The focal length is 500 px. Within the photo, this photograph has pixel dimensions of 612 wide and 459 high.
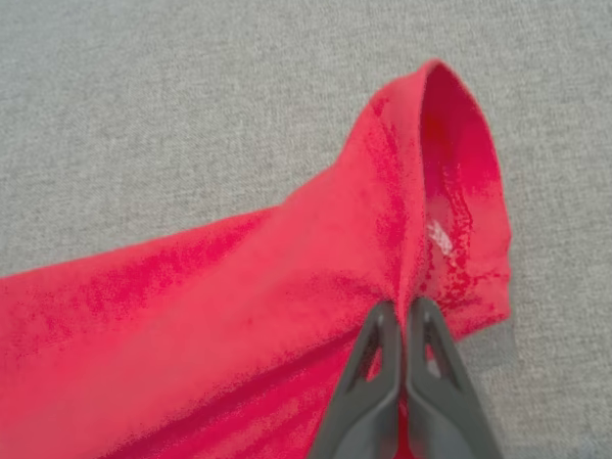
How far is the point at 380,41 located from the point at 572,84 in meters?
0.08

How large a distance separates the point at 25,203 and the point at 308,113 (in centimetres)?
12.0

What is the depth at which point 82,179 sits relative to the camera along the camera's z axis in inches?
8.57

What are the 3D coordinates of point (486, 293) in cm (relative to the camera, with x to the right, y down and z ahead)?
(5.2, 1.8, 13.8)

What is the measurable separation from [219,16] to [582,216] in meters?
0.18

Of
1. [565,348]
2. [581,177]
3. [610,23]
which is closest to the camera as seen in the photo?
[565,348]

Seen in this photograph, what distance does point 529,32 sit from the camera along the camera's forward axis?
0.19 m

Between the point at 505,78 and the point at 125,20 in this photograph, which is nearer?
the point at 505,78

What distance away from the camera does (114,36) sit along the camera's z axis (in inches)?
10.06

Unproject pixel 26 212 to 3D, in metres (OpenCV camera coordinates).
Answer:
(-0.111, -0.006, 0.218)

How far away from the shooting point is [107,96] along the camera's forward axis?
236 millimetres

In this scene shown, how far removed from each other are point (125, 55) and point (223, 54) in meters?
0.05

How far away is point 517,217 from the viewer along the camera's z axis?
0.16 meters

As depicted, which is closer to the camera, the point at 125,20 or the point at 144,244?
the point at 144,244

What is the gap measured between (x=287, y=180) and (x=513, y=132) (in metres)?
0.08

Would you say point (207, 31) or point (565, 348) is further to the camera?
point (207, 31)

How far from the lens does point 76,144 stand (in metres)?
0.23

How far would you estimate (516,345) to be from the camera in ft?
0.47

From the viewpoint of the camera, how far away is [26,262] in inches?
8.13

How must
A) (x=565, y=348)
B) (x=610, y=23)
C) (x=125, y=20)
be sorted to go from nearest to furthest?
(x=565, y=348), (x=610, y=23), (x=125, y=20)

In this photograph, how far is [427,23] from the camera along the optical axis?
0.679 feet

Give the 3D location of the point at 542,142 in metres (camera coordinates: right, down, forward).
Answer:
(0.082, -0.031, 0.169)

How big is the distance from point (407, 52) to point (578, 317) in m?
0.12
